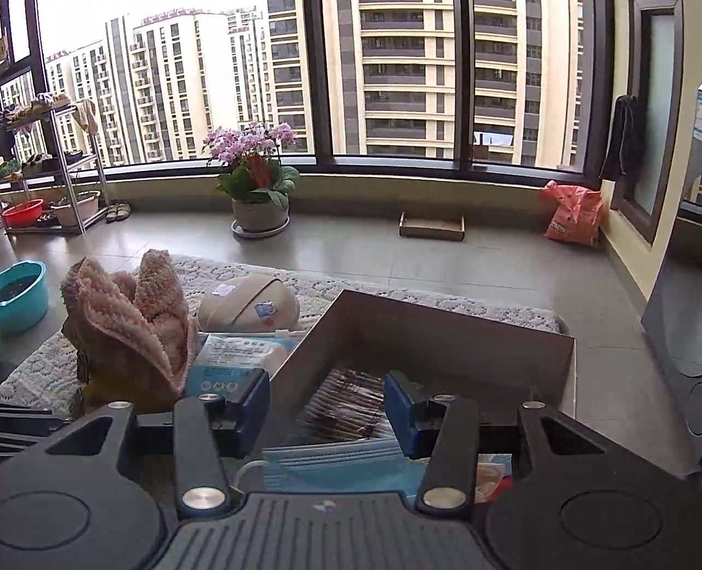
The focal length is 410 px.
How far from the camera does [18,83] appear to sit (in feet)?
6.362

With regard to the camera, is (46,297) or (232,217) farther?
(232,217)

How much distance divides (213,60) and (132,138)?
737 millimetres

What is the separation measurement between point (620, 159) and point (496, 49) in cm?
73.1

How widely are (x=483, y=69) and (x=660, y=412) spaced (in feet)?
5.081

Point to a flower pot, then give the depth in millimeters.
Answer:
[259, 185], 1715 millimeters

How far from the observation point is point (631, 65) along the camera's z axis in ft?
3.986

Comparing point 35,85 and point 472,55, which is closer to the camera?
point 472,55

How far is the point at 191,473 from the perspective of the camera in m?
0.063

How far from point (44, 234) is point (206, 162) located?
1207 millimetres

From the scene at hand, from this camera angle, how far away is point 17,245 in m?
1.964

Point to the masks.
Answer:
(340, 465)

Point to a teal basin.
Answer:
(12, 289)

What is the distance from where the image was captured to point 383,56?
5.518 feet

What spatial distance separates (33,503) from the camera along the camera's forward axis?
4.1 cm

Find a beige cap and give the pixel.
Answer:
[248,304]

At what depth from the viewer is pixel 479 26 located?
150.2 cm

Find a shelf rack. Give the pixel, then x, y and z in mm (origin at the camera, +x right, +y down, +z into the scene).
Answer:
[40,164], at (-1804, -710, 1812)

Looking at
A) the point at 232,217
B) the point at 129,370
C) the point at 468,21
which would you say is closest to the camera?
the point at 129,370

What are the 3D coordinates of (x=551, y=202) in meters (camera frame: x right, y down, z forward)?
(0.940, -0.377, 1.722)

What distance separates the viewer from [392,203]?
1.942 metres

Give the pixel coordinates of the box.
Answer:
(429, 334)

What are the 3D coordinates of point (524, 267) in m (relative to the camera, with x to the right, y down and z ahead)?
(0.695, -0.068, 1.533)
